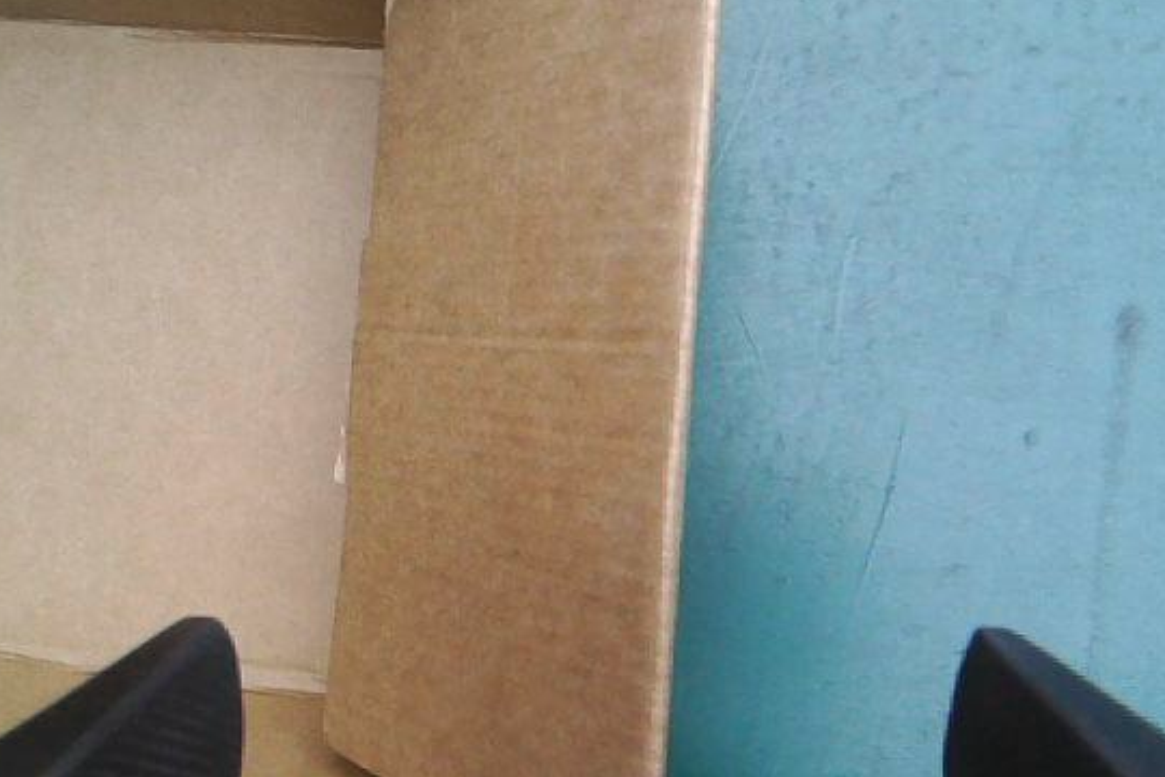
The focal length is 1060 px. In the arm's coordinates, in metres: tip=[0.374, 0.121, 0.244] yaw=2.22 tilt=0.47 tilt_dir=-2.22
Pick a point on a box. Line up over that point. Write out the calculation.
Box: pixel (147, 434)
Going straight down, the gripper lands at: (625, 657)
Offset right in the picture ≈ -0.144 m
Offset up in the picture ≈ 0.042 m
Picture right, in the arm's axes = (cos(yaw), sin(yaw)) = (cos(2.22), sin(2.22)) = (-0.605, 0.797)
Picture up, in the arm's axes = (-sin(yaw), cos(yaw)) = (-0.797, -0.605)
Move = offset right × picture right + offset up × picture up = -0.144 × (-0.605, 0.797) + 0.042 × (-0.797, -0.605) = (0.054, -0.140) m
Goal = tip + move = (0.374, 0.121) + (0.054, -0.140) = (0.428, -0.019) m
Length of the move = √(0.054² + (-0.140)²) = 0.150 m
Lined up to begin with (within 0.02 m)? 0.150 ≥ 0.02, so no
